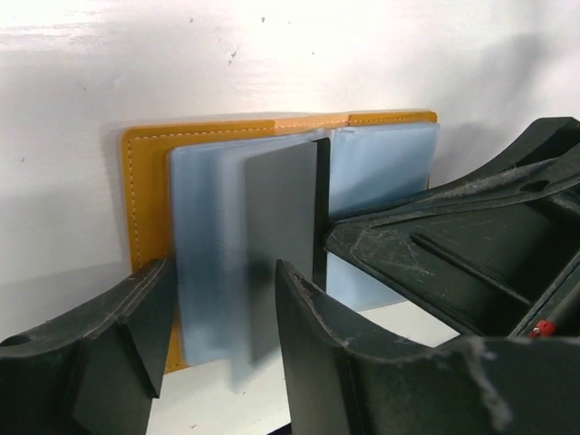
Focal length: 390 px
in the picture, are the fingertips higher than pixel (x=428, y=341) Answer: Yes
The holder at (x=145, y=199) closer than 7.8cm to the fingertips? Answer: Yes
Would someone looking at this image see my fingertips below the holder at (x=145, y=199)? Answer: Yes
